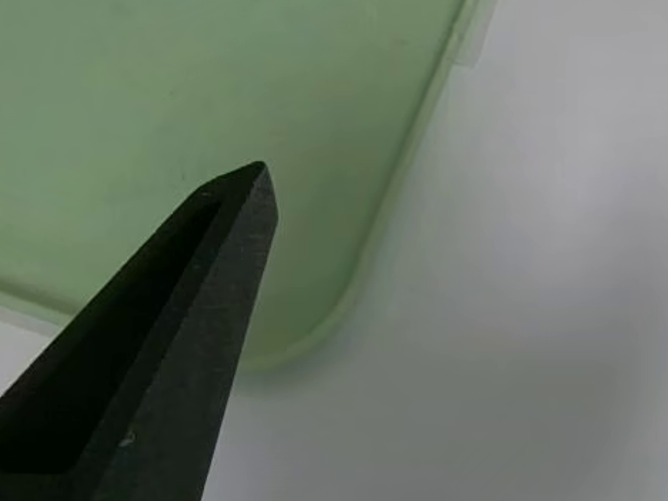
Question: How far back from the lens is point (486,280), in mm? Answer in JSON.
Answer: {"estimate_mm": 251}

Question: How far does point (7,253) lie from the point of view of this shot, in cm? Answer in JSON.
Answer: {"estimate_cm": 27.3}

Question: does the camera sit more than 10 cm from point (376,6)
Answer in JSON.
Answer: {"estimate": true}

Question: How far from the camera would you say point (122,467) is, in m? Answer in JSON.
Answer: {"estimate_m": 0.079}

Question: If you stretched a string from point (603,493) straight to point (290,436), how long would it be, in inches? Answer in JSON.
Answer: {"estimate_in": 3.2}

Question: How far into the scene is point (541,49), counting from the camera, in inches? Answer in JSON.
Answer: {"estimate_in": 10.6}

